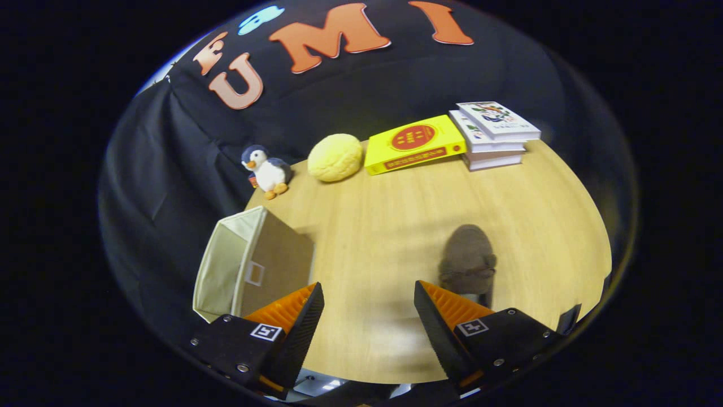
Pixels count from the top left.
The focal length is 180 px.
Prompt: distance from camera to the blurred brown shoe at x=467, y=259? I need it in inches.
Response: approx. 8.2 in

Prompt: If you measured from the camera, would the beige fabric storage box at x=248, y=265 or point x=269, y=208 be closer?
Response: the beige fabric storage box at x=248, y=265

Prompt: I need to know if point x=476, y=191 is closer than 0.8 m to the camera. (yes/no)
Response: yes

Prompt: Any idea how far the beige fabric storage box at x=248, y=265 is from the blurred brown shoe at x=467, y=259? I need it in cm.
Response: approx. 30.2 cm

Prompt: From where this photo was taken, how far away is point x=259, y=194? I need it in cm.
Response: approx. 70.0 cm

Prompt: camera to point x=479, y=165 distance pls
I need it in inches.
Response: approx. 14.2 in

